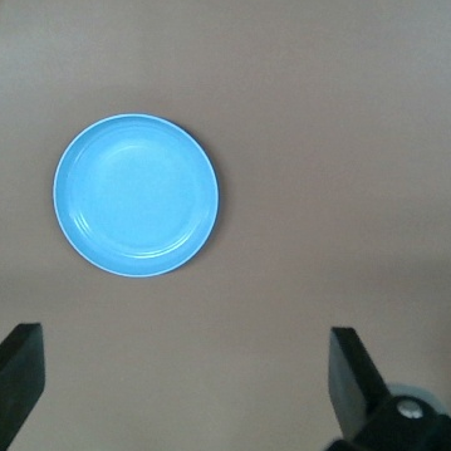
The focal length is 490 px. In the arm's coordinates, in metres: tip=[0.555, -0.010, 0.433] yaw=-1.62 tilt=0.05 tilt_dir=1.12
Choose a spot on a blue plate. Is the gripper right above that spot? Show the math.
Blue plate: at (135, 190)
Going straight down, the gripper lands at: (228, 176)
Gap right in the picture: about -0.115 m
Gap up in the picture: about -0.016 m
Picture right, in the arm's axes = (cos(yaw), sin(yaw)) = (cos(-1.62), sin(-1.62)) = (-0.049, -0.999)
Picture up, in the arm's axes = (-sin(yaw), cos(yaw)) = (0.999, -0.049)
Move = gap right * picture right + gap up * picture up = -0.115 * (-0.049, -0.999) + (-0.016) * (0.999, -0.049) = (-0.010, 0.116) m
New position = tip + move = (0.555, -0.010) + (-0.010, 0.116) = (0.545, 0.106) m
Distance to move = sqrt((-0.010)^2 + 0.116^2) = 0.116 m
Lined up (within 0.02 m)? 0.116 >= 0.02, so no
